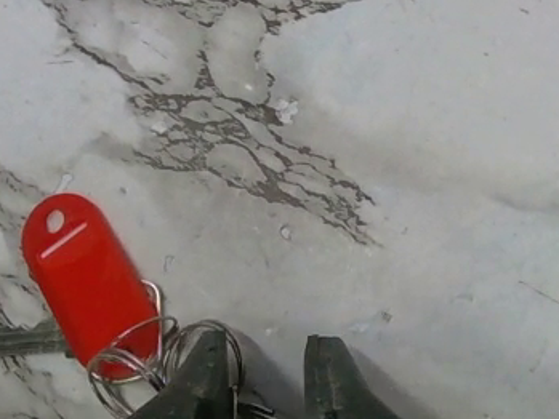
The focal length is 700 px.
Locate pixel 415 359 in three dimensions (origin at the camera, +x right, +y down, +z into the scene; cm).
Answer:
(2.9, 3.2, 14.6)

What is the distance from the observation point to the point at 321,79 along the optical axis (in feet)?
0.540

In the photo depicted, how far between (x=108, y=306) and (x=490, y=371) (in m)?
0.086

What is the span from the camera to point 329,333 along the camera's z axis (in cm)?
15.2

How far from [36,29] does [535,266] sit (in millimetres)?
138

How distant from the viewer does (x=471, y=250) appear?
14.8 cm

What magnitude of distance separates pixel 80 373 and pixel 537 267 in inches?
4.23

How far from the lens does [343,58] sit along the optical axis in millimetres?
164

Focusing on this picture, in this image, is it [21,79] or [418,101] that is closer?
[418,101]

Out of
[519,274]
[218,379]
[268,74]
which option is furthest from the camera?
[268,74]

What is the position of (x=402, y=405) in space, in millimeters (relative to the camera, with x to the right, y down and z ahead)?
(27, 42, 145)

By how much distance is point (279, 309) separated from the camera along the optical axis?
0.156 m

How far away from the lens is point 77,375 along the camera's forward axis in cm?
16.5

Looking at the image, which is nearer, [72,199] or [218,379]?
[218,379]

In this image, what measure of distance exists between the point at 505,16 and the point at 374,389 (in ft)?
0.288

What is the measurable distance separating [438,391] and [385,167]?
0.166 ft

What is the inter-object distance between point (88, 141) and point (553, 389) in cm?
12.3

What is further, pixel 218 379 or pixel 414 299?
pixel 414 299

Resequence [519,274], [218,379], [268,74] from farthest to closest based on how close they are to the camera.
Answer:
[268,74]
[519,274]
[218,379]

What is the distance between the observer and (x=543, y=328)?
14.1cm

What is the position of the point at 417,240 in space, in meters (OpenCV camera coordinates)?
(0.030, 0.007, 0.151)

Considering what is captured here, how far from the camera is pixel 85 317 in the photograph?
16.0 cm

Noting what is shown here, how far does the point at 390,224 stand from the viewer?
15.4 centimetres
